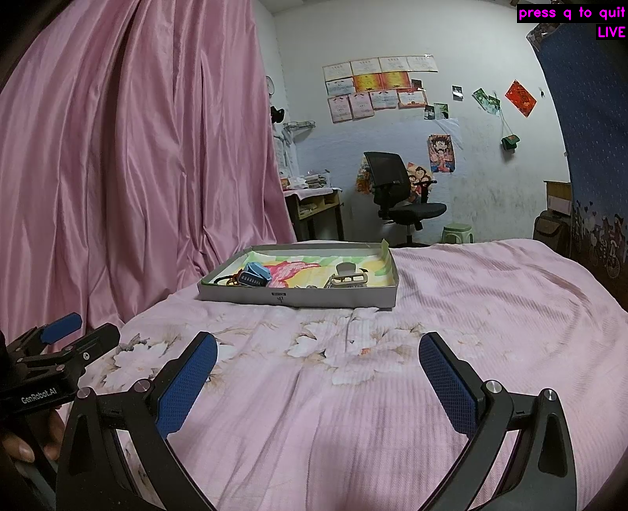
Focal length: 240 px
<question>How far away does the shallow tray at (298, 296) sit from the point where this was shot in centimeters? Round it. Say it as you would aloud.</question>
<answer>thirty-six centimetres</answer>
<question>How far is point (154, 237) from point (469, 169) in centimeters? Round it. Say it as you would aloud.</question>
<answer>two hundred thirty-seven centimetres</answer>
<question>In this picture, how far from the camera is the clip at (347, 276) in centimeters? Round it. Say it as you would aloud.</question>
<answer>forty centimetres</answer>
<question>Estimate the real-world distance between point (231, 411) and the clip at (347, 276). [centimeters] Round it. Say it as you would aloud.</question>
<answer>twenty-eight centimetres</answer>
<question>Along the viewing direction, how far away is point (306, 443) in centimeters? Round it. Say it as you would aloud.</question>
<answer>fourteen centimetres</answer>
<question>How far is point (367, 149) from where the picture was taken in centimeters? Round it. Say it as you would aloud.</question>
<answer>two hundred three centimetres</answer>
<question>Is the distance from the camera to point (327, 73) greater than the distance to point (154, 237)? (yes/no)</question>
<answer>yes</answer>
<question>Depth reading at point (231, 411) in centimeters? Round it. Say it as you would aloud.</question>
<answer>sixteen centimetres</answer>
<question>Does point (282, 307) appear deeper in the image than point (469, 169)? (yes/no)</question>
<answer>no</answer>
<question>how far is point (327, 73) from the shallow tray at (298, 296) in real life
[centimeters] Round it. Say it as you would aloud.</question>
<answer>two hundred forty-eight centimetres</answer>
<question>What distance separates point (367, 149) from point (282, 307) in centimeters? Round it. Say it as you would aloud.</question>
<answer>two hundred nine centimetres</answer>
